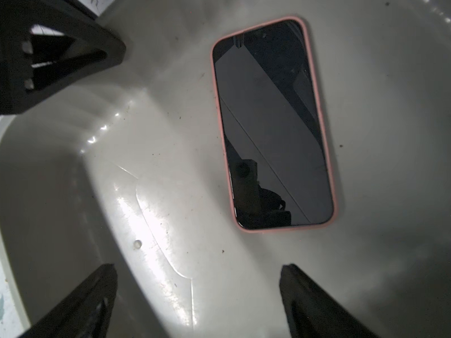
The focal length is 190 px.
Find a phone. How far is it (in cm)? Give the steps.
Pixel: (265, 86)
Endpoints: (257, 25), (287, 228)
Size in the image = √((287 − 257)² + (228 − 25)²) = 205 px
Real size ≈ 15.3 cm
Distance from the camera = focal length × real size ÷ size in the image = 190 × 15.3 ÷ 205 = 14.2 cm
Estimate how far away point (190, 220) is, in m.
0.165
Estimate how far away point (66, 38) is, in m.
0.127
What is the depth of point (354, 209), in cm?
13.8
